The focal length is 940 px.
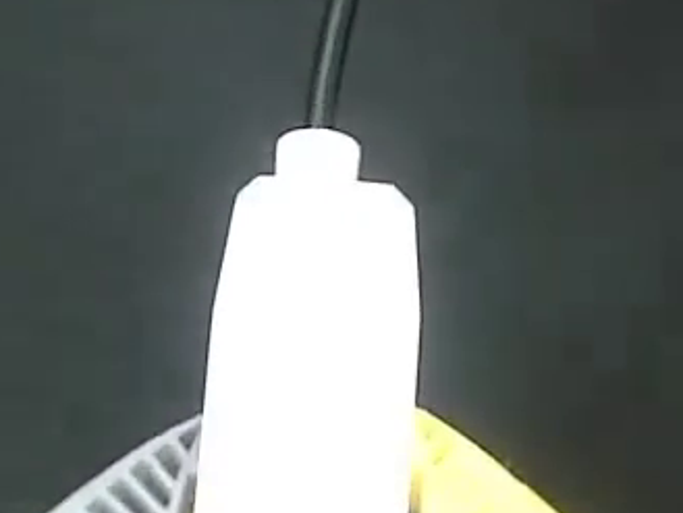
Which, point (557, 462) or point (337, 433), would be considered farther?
point (557, 462)

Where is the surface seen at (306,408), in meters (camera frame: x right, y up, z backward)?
(-0.004, -0.018, -0.112)

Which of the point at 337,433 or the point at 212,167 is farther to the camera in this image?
the point at 212,167

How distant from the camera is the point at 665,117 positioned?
30.2 cm

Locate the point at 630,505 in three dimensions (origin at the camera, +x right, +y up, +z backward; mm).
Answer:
(84, -72, -276)

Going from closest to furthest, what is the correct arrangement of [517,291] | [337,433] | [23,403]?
[337,433], [23,403], [517,291]

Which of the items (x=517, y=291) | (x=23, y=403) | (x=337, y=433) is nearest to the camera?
(x=337, y=433)

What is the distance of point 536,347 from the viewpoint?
280 mm

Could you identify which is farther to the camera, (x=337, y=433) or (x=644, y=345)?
(x=644, y=345)

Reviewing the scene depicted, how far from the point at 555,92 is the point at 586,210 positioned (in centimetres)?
3.8

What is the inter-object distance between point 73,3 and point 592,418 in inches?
7.56

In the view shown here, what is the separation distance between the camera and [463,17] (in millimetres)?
295

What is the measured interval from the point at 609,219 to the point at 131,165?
0.14 metres

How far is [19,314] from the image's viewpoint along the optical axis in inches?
9.93

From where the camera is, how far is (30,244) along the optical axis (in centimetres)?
25.6

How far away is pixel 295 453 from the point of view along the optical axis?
11.1 cm

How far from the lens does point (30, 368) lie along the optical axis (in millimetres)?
250

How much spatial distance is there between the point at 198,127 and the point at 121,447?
0.303 feet

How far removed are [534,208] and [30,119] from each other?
0.489ft

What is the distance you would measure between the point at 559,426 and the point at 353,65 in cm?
12.3

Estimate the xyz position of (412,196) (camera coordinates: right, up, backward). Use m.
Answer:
(0.021, 0.018, -0.280)

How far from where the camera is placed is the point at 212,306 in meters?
0.26

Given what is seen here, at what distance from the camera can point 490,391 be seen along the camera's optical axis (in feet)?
0.90
